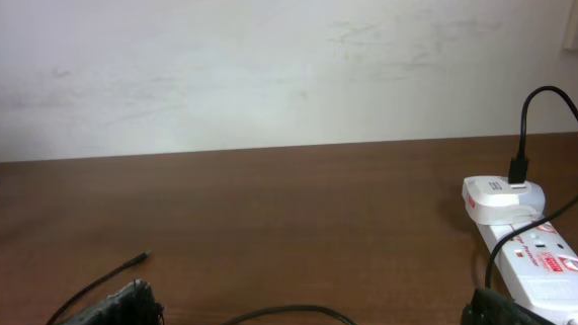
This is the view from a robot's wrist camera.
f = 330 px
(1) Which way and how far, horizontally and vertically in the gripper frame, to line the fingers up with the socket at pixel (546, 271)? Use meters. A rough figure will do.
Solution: 0.20 m right, 0.11 m down
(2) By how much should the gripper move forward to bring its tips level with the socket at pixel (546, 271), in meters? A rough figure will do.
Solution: 0.15 m
